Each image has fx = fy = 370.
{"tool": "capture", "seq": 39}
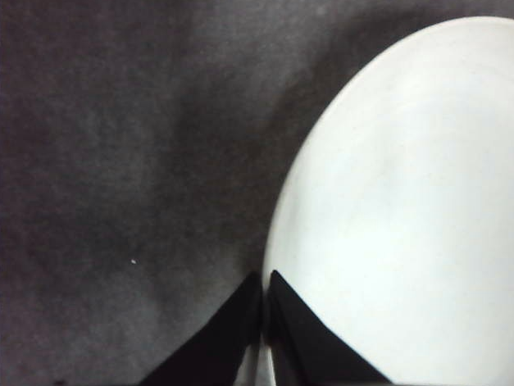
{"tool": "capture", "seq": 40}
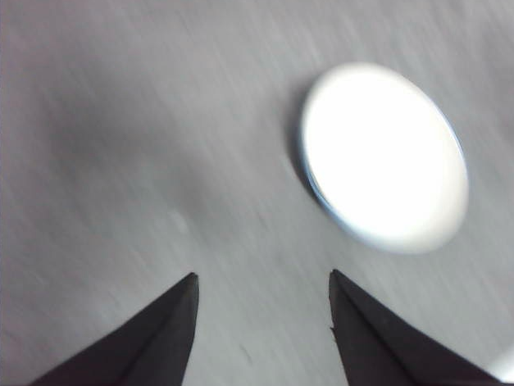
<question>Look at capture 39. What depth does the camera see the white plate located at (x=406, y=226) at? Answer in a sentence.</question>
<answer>It's 0.159 m away.</answer>
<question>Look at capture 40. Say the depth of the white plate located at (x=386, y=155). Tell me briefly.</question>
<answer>0.429 m, roughly.</answer>
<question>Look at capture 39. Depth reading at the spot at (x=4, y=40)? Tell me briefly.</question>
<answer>Close to 0.119 m.</answer>
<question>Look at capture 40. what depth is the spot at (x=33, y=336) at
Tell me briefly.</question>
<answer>Approximately 0.290 m.</answer>
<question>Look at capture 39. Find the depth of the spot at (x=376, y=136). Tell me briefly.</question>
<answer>0.150 m from the camera.</answer>
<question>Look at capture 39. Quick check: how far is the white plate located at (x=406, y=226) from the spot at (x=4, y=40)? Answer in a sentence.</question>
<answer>My estimate is 0.162 m.</answer>
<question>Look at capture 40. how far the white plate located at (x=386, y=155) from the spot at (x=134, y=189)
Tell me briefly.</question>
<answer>roughly 0.279 m</answer>
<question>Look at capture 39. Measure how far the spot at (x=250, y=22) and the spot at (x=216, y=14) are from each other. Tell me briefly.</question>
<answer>approx 0.013 m</answer>
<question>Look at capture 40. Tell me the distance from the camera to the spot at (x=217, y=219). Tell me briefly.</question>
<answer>Roughly 0.354 m.</answer>
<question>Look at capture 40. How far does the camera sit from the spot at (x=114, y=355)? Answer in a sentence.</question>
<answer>The spot at (x=114, y=355) sits about 0.076 m away.</answer>
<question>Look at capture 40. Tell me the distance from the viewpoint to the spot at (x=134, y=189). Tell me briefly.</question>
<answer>Maybe 0.341 m.</answer>
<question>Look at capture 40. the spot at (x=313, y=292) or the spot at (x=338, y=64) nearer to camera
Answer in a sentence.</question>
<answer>The spot at (x=313, y=292) is closer.</answer>
